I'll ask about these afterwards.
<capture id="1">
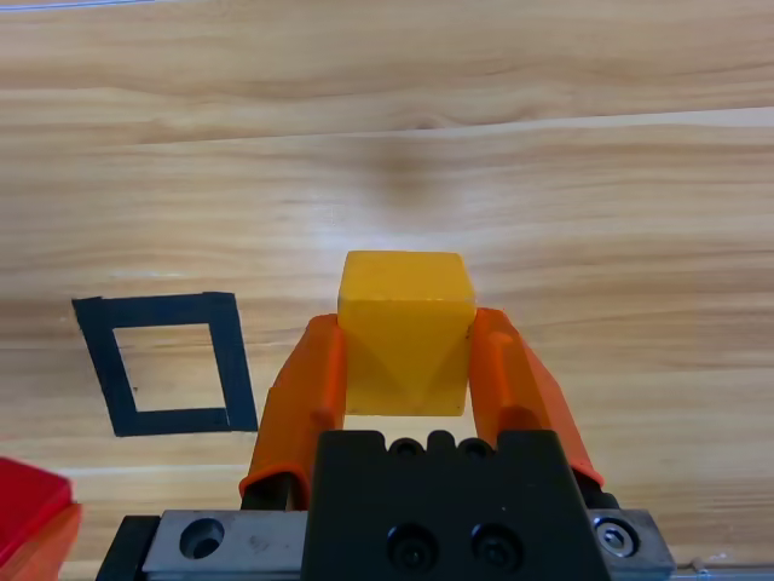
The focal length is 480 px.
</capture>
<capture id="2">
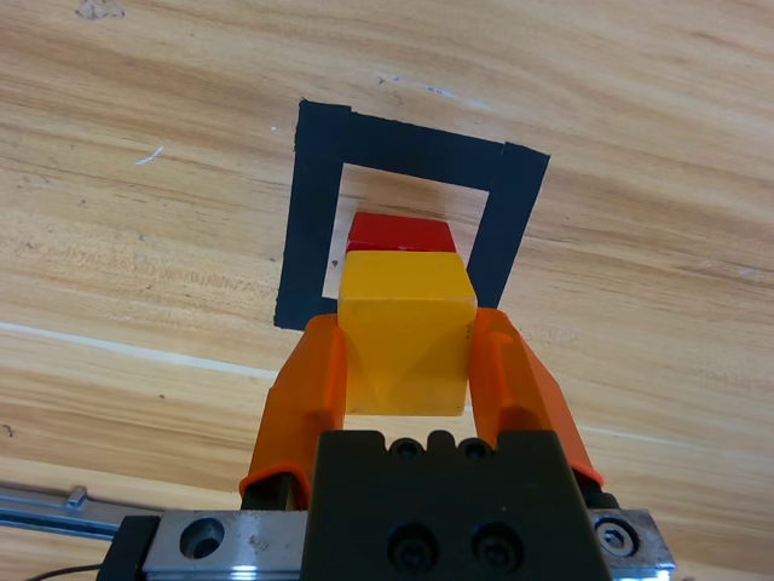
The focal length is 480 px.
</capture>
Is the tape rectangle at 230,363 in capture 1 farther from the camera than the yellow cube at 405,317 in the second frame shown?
yes

